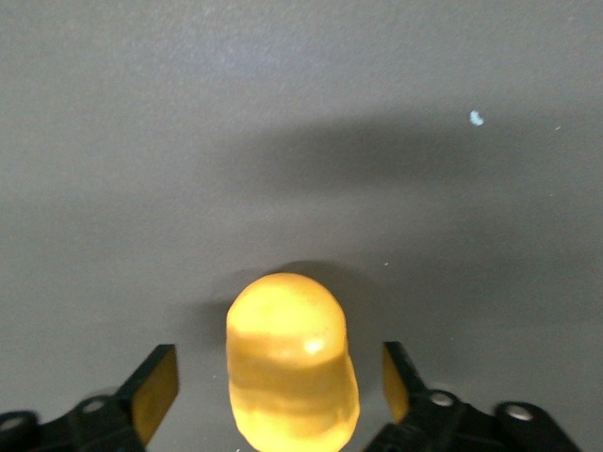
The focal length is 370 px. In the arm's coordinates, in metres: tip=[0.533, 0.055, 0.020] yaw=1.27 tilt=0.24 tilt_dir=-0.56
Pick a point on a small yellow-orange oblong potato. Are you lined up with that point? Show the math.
Small yellow-orange oblong potato: pixel (291, 362)
Going straight down, the gripper lands at: (281, 368)
Error right in the picture ≈ 0.007 m
Error up in the picture ≈ 0.021 m
Picture right, in the arm's axes = (cos(yaw), sin(yaw)) = (cos(1.27), sin(1.27)) = (0.296, 0.955)
Picture up, in the arm's axes = (-sin(yaw), cos(yaw)) = (-0.955, 0.296)
Move = error right * picture right + error up * picture up = 0.007 * (0.296, 0.955) + 0.021 * (-0.955, 0.296) = (-0.018, 0.013) m
Goal = tip + move = (0.533, 0.055) + (-0.018, 0.013) = (0.515, 0.068) m
Length of the move = sqrt((-0.018)^2 + 0.013^2) = 0.022 m
Lined up (within 0.02 m)? 0.022 >= 0.02, so no
